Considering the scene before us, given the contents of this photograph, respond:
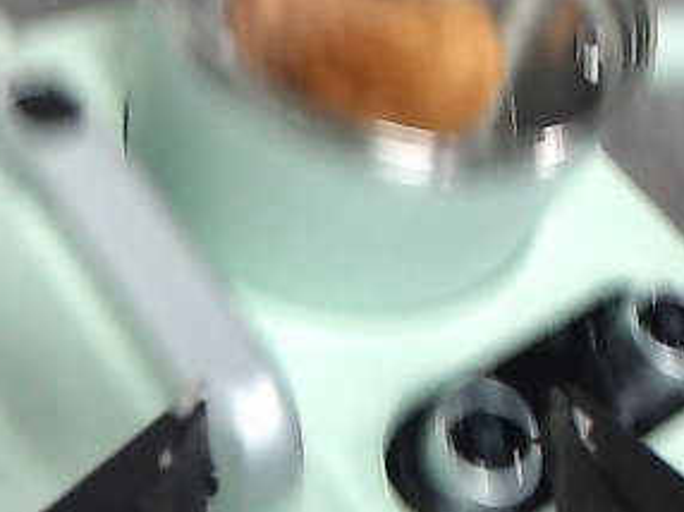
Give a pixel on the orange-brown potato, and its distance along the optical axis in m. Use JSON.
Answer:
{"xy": [364, 25], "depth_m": 0.320}

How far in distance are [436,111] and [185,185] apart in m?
0.079

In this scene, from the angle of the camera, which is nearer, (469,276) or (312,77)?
(312,77)

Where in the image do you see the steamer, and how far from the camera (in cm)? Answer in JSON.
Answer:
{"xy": [314, 218], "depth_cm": 30.7}

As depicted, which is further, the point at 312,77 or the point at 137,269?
the point at 312,77

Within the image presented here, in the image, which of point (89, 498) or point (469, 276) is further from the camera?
point (469, 276)

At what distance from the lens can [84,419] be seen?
279 millimetres

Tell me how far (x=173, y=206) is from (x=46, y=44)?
8.0 cm

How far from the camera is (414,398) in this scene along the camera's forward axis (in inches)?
13.33

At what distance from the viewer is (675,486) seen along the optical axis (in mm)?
98

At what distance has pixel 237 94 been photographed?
282 millimetres

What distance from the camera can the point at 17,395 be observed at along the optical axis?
0.916ft

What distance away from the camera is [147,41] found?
1.034 feet

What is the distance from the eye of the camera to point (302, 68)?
1.061 ft

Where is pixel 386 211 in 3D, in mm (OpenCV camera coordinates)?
(12, -12, 299)

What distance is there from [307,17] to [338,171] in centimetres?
6.2

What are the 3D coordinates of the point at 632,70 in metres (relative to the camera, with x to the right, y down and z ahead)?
(0.085, -0.054, 0.312)

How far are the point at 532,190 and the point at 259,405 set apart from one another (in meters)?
0.106

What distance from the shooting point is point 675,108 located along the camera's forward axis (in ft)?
1.737
